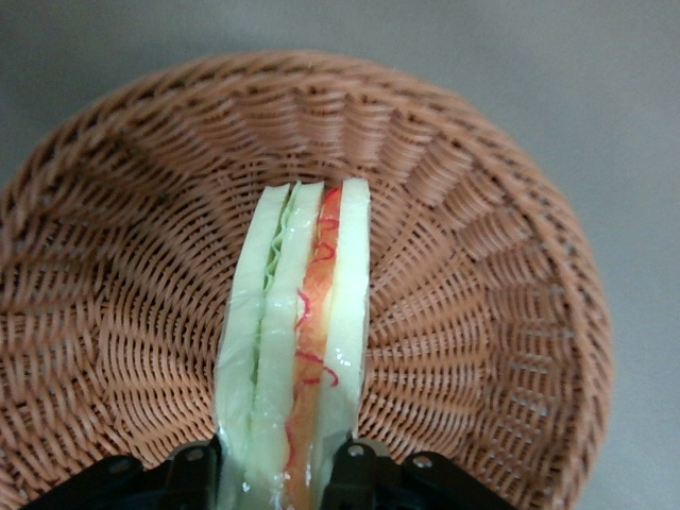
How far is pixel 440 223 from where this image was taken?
0.699 ft

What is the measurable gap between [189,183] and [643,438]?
0.997 feet

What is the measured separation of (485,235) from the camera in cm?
19.7

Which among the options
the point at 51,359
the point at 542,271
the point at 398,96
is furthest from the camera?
the point at 51,359

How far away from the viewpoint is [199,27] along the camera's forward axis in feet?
0.680

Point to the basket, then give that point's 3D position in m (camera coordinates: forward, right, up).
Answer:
(478, 318), at (0.220, 0.072, -0.031)

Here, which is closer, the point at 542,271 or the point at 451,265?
the point at 542,271

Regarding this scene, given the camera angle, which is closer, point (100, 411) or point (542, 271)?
point (542, 271)

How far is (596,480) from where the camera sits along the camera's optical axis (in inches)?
10.08

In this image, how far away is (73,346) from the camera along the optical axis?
0.215 meters

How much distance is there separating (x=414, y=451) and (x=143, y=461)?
7.9 centimetres

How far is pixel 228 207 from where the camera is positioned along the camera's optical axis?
0.691 ft

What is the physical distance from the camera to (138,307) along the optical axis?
21.7cm

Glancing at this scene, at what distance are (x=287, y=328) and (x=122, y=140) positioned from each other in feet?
0.353

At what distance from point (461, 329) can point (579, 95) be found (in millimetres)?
140

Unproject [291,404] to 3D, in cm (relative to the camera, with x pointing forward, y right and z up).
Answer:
(13.3, -1.7, -4.6)

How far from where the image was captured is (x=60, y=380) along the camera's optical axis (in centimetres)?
21.1

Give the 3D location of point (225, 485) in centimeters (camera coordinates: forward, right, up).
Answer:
(12.5, -3.6, -6.8)
